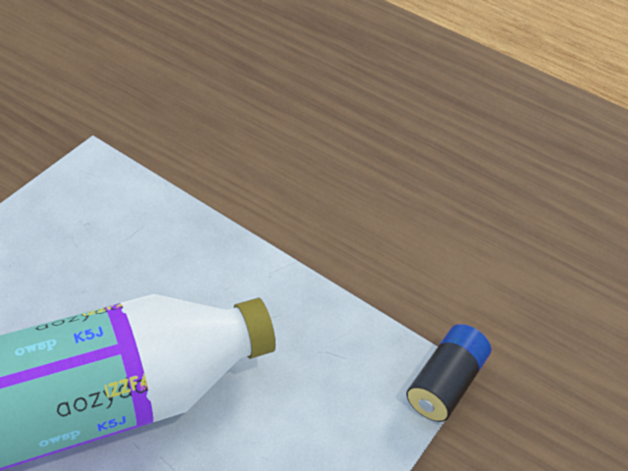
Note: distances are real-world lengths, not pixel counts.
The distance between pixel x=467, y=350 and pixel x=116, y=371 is 186 mm.
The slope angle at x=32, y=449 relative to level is 88 degrees.
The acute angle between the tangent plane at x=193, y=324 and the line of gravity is 61 degrees.
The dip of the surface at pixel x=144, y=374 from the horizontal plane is 45 degrees.
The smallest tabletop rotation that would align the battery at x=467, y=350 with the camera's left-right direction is 56 degrees.
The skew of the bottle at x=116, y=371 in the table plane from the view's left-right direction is 23 degrees.
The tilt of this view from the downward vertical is 41 degrees.
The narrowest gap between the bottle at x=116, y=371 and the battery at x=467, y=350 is 73 mm.
